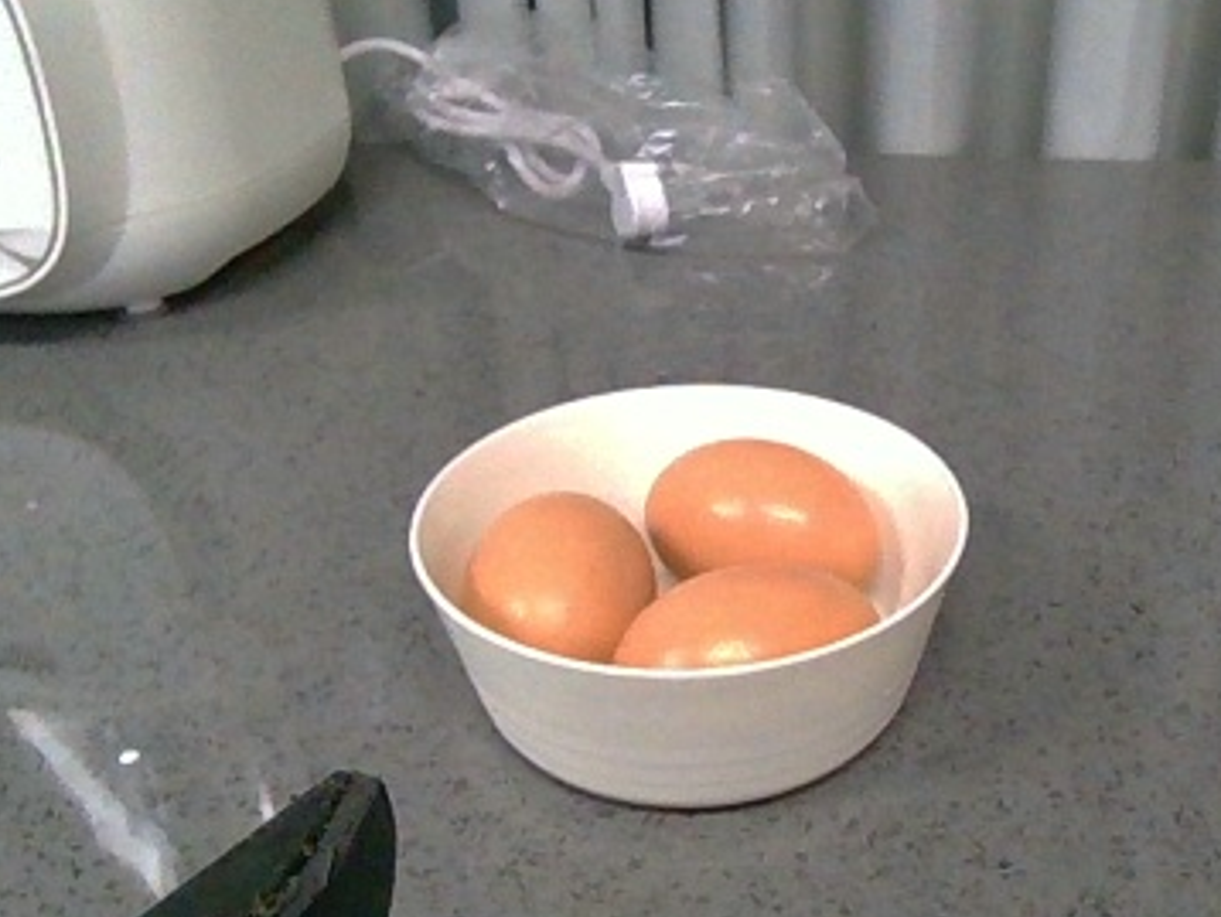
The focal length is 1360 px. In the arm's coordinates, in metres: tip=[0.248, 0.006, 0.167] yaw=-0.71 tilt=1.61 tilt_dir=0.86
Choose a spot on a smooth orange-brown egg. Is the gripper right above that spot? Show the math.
Smooth orange-brown egg: at (561, 574)
Where the gripper would land: below the image
Gap right in the image ~ -0.061 m
Gap up in the image ~ 0.166 m
Image right, in the arm's axes = (cos(yaw), sin(yaw)) = (cos(-0.71), sin(-0.71)) = (0.758, -0.652)
Image up, in the arm's axes = (-sin(yaw), cos(yaw)) = (0.652, 0.758)
Move = gap right * image right + gap up * image up = -0.061 * (0.758, -0.652) + 0.166 * (0.652, 0.758) = (0.062, 0.166) m
Target = tip + move = (0.248, 0.006) + (0.062, 0.166) = (0.310, 0.172) m
Distance to move = sqrt(0.062**2 + 0.166**2) = 0.177 m
Lined up (within 0.02 m)? 0.177 >= 0.02, so no
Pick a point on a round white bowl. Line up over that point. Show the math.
Round white bowl: at (745, 734)
Where the gripper would land: below the image
Gap right in the image ~ -0.022 m
Gap up in the image ~ 0.131 m
Image right, in the arm's axes = (cos(yaw), sin(yaw)) = (cos(-0.71), sin(-0.71)) = (0.758, -0.652)
Image up, in the arm's axes = (-sin(yaw), cos(yaw)) = (0.652, 0.758)
Move = gap right * image right + gap up * image up = -0.022 * (0.758, -0.652) + 0.131 * (0.652, 0.758) = (0.069, 0.114) m
Target = tip + move = (0.248, 0.006) + (0.069, 0.114) = (0.317, 0.120) m
Distance to move = sqrt(0.069**2 + 0.114**2) = 0.133 m
Already lined up (within 0.02 m)? 0.133 >= 0.02, so no
